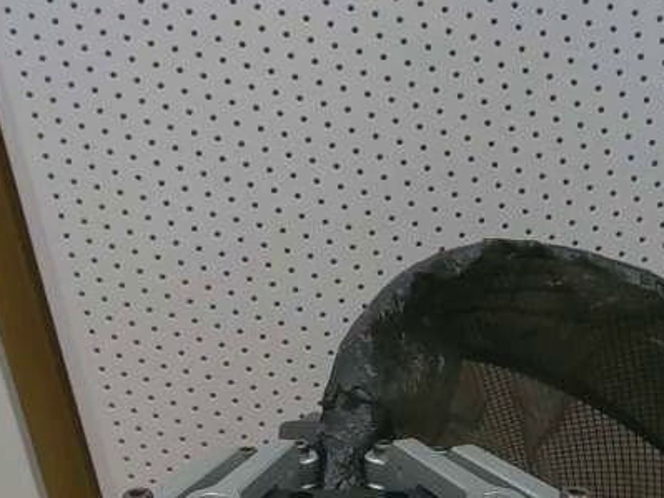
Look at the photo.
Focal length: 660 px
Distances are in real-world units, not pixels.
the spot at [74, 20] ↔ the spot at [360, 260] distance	0.29 meters
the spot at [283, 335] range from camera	0.52 meters
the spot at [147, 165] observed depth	0.51 meters
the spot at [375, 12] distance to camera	0.51 meters
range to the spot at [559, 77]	0.51 meters
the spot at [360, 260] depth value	0.52 meters
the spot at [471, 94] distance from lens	0.51 meters
